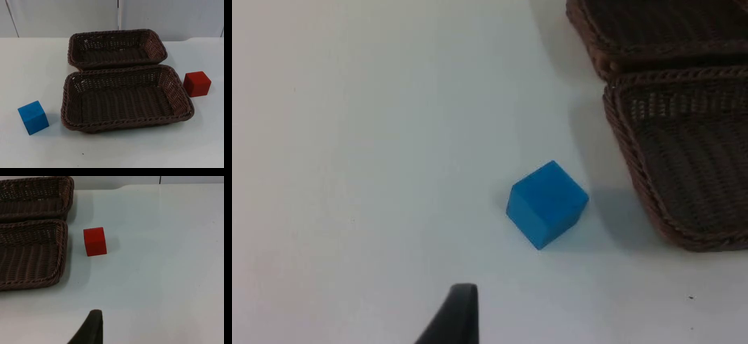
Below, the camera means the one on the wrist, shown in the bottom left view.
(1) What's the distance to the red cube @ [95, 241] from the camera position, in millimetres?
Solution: 493 millimetres.
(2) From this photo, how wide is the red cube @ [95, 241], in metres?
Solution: 0.048 metres.
